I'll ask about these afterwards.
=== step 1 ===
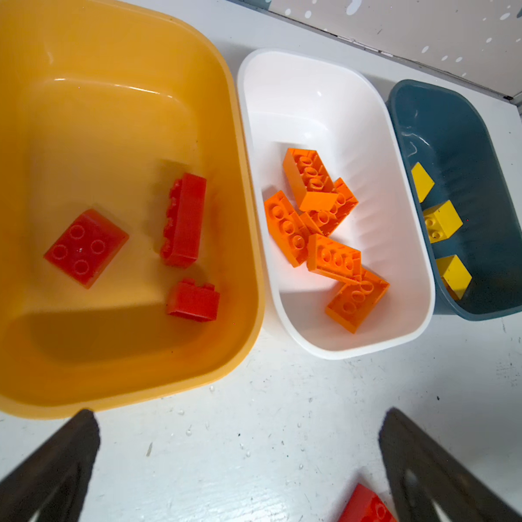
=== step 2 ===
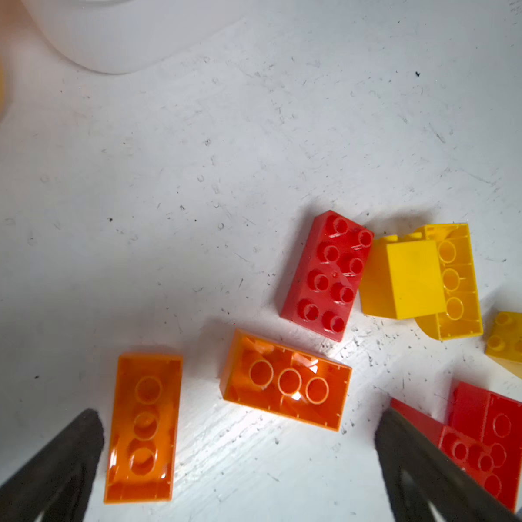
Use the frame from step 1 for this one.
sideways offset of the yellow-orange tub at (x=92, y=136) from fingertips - 11.5 centimetres to the left
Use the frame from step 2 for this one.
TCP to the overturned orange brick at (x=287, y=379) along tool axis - 5.1 centimetres
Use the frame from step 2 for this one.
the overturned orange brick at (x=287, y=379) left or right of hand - right
